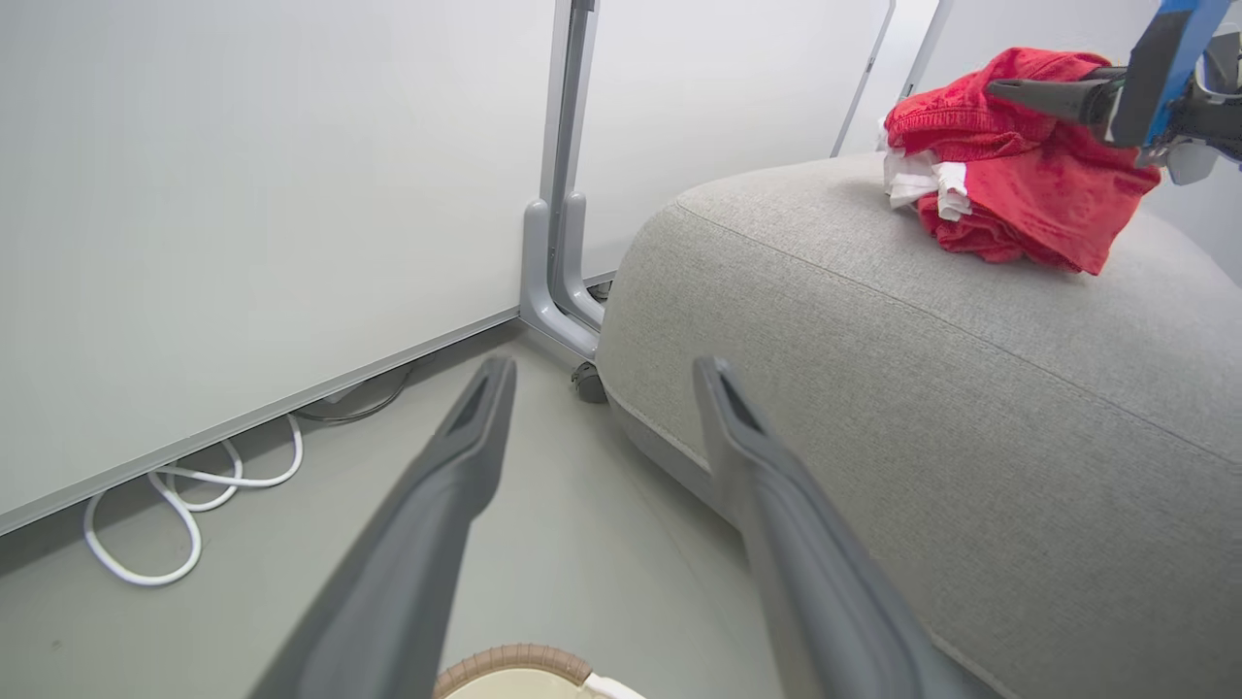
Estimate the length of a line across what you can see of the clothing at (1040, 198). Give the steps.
Physical size ≈ 16.9 cm
Edge pixels: (982, 69), (1073, 271)
Size in pixels = √((1073 - 982)² + (271 - 69)²) = 222 px
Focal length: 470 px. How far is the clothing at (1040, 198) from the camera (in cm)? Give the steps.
Depth = focal length × physical size / size in pixels = 470 × 16.9 / 222 = 35.8 cm
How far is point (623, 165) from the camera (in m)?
0.753
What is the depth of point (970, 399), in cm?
29.7
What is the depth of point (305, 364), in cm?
50.0
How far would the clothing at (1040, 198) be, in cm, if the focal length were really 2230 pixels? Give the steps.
Depth = focal length × physical size / size in pixels = 2230 × 16.9 / 222 = 169.8 cm
